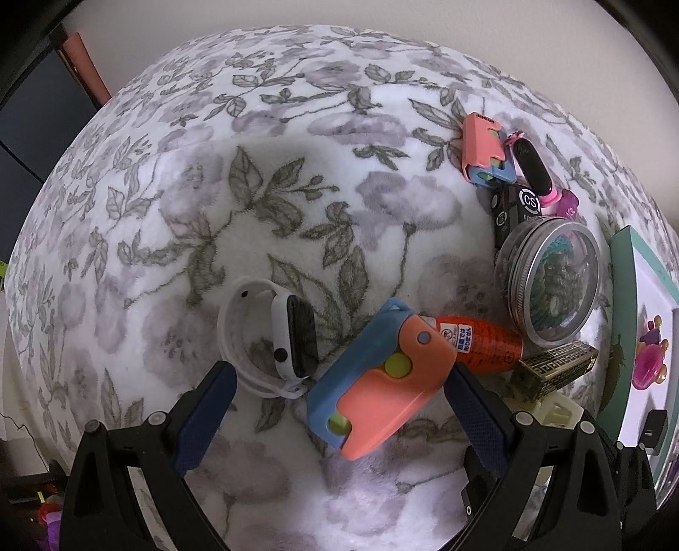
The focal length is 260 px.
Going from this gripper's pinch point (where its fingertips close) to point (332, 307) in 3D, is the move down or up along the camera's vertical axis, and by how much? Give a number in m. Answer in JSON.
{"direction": "up", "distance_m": 0.026}

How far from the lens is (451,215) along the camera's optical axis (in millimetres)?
151

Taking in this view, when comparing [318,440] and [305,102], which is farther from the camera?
[305,102]

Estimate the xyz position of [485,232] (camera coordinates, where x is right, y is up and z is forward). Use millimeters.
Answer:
(95, 38, 147)

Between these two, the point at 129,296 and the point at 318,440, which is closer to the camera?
the point at 318,440

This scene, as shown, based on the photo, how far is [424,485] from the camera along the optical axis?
109mm

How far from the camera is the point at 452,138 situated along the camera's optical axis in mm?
171

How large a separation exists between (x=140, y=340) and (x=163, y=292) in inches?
1.47

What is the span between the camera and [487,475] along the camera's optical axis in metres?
0.09

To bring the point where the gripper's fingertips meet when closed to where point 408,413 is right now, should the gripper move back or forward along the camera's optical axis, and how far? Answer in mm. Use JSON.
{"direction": "back", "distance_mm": 34}

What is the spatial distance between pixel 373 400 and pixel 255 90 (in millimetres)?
289

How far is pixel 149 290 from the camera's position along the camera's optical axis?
14.3 cm

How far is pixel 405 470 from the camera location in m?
0.11

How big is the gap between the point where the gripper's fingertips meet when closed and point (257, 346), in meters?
0.04

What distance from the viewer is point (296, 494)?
110mm

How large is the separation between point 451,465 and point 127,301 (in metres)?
0.23

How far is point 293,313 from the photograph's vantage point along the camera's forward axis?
4.25 inches

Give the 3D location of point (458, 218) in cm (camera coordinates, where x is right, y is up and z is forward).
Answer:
(7.7, 4.7, 15.0)

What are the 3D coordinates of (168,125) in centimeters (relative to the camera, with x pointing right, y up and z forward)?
(-18.5, 18.1, 19.5)

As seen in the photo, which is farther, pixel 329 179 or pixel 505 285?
pixel 329 179

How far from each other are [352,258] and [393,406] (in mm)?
82

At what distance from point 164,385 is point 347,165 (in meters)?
0.18

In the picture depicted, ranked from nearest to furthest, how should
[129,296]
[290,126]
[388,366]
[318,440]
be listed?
[388,366]
[318,440]
[129,296]
[290,126]

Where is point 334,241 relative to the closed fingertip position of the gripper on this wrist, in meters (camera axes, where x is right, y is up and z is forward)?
(-0.002, 0.063, 0.017)

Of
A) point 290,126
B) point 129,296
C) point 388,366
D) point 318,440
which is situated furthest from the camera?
point 290,126

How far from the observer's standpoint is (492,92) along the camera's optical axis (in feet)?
0.64

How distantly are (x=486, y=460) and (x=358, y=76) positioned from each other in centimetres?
30.9
